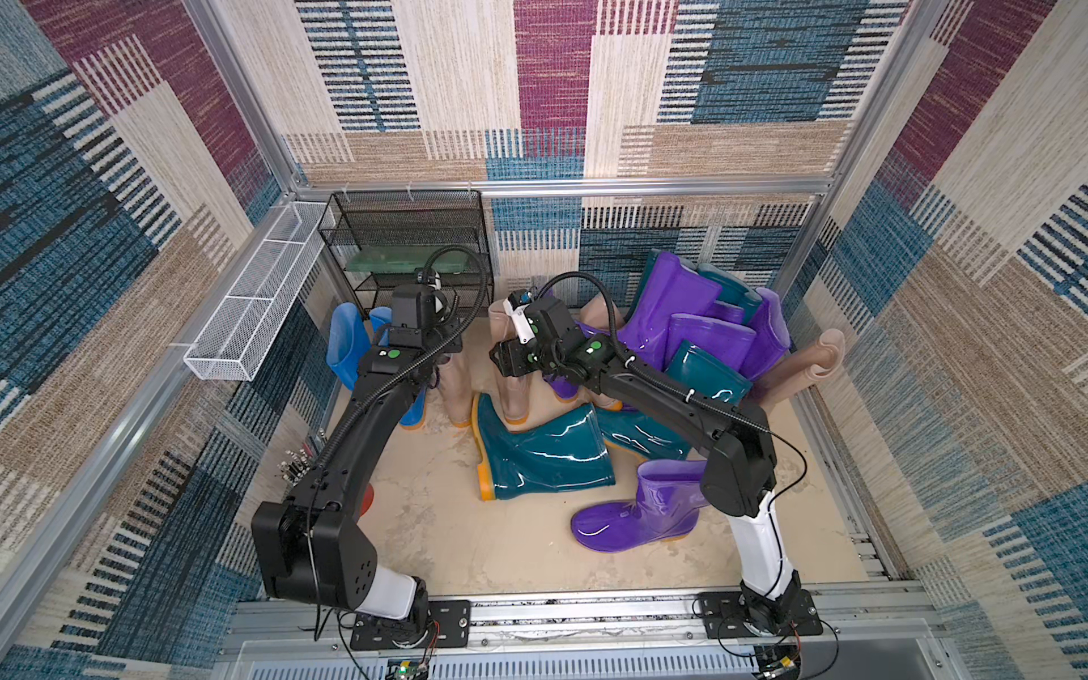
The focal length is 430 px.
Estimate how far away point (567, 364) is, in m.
0.640
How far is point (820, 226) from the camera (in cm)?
103.5
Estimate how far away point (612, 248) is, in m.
1.121
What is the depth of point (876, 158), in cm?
86.5
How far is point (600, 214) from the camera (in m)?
1.046
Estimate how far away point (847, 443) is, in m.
0.977
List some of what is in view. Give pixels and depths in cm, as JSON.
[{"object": "teal rain boot back", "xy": [732, 289], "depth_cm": 92.5}]
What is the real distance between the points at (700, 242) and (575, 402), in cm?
52.6
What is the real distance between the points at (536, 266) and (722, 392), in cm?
57.6
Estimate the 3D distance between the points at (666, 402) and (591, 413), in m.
0.358
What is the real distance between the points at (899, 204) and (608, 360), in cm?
66.6
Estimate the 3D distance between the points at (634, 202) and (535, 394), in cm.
51.9
